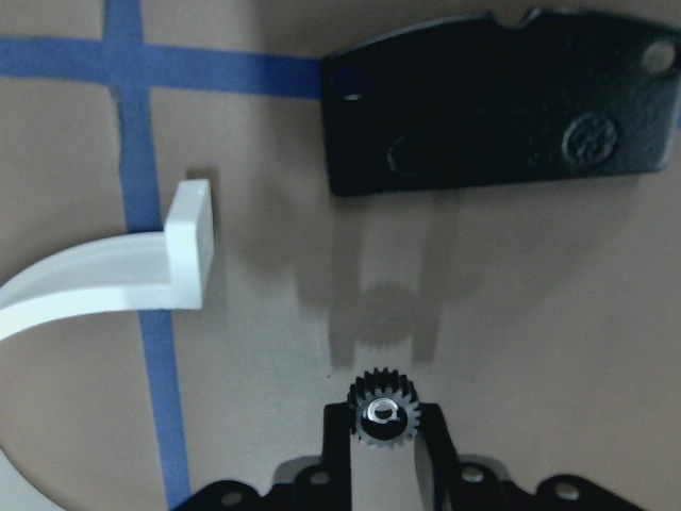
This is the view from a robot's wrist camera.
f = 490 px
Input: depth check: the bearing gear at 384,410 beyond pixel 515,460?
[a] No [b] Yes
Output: a
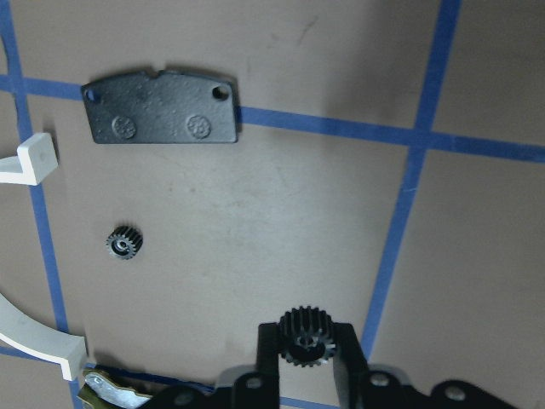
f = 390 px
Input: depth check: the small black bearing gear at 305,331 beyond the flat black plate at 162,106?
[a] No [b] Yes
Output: a
